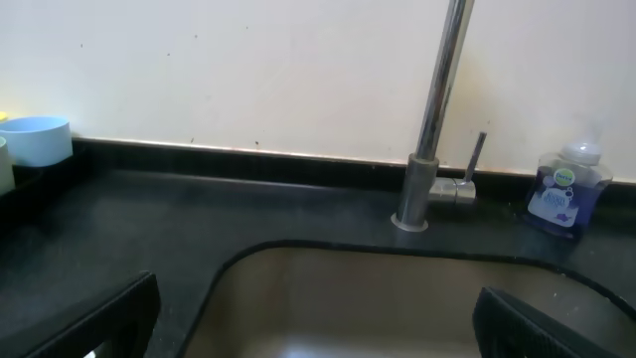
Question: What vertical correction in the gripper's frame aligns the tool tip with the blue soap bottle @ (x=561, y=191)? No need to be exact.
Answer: down: 5 in

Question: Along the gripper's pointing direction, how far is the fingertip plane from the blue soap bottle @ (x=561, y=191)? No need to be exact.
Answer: 11 in

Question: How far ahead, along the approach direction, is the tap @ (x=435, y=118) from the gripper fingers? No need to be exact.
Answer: 11 in

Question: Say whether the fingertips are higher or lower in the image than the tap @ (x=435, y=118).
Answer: lower

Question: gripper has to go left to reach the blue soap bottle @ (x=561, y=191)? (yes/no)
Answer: no

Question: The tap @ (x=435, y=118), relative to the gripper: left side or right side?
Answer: right

